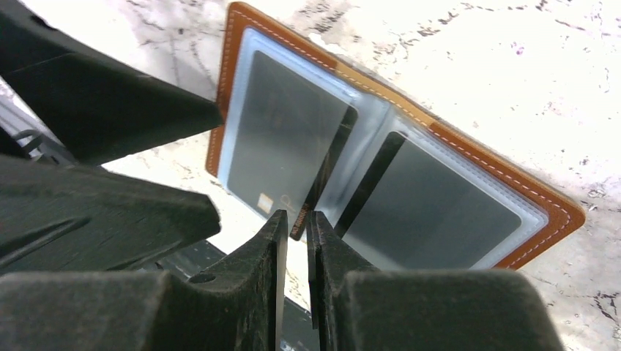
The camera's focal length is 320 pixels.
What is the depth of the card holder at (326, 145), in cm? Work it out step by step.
True size ≈ 15.7 cm
Edge pixels: (218, 91), (523, 263)
Size in the image = √((523 − 218)² + (263 − 91)²) = 350 px
Distance = focal length × true size / size in the image = 320 × 15.7 / 350 = 14.4 cm
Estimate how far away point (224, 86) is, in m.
0.162
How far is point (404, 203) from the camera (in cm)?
12.6
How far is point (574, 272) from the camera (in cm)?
11.6
